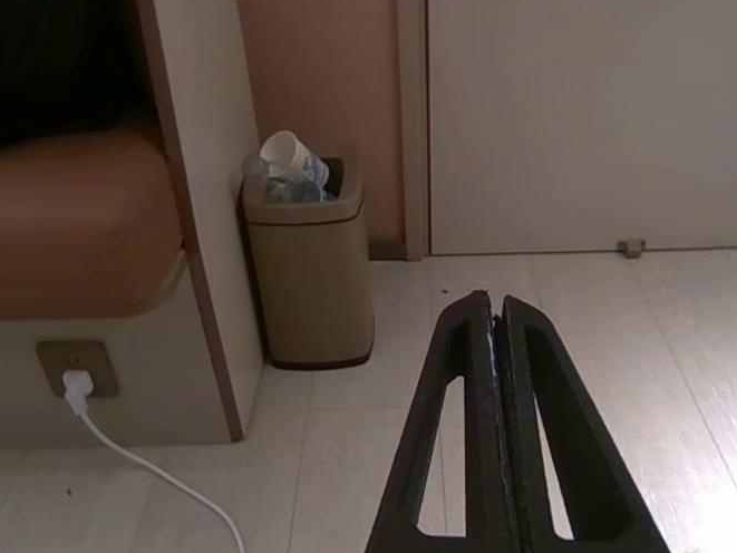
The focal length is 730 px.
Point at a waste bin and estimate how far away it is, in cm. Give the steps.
Pixel: (306, 234)
Edges: (255, 269), (368, 260)
Apparent size = √((368 - 255)² + (269 - 260)²) = 113 px
Real size ≈ 16.6 cm
Distance = focal length × real size / apparent size = 730 × 16.6 / 113 = 107.2 cm
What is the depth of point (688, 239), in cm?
142.2
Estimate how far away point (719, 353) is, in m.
1.188
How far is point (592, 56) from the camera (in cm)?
120.1
